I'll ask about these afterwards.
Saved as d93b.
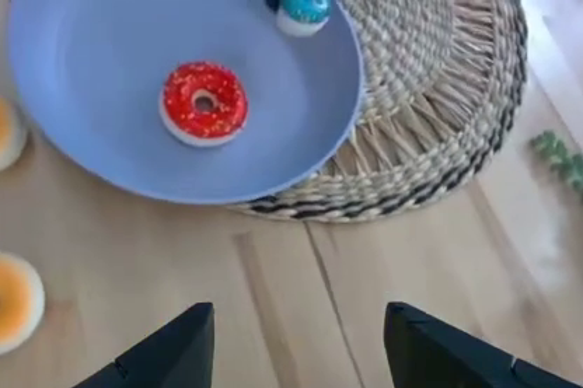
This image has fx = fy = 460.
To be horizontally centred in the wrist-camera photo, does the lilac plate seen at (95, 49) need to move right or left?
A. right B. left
A.
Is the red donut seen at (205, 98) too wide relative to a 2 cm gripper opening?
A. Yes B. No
A.
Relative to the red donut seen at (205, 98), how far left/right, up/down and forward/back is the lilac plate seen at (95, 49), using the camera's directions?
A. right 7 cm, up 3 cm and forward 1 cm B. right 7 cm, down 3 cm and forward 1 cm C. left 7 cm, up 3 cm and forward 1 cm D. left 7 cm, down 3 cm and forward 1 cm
C.
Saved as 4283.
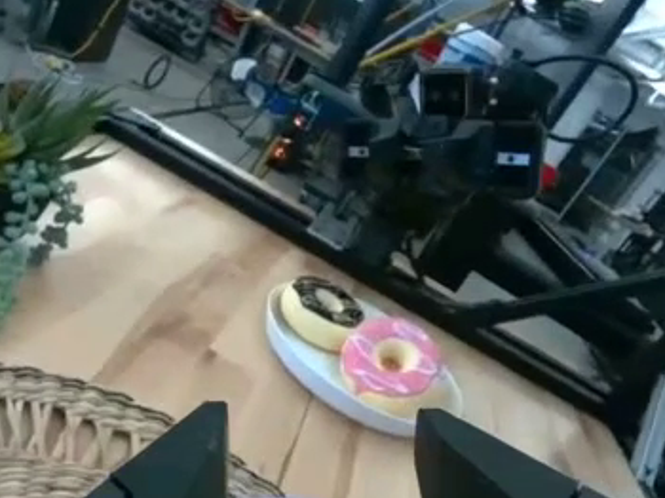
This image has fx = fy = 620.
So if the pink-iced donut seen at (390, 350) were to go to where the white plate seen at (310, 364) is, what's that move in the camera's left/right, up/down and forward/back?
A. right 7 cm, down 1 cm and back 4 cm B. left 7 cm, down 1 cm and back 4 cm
B.
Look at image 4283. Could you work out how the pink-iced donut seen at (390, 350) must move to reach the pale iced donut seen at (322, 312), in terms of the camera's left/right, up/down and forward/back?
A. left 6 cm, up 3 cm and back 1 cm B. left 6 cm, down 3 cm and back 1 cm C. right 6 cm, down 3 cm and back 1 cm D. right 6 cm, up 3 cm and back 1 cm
A.
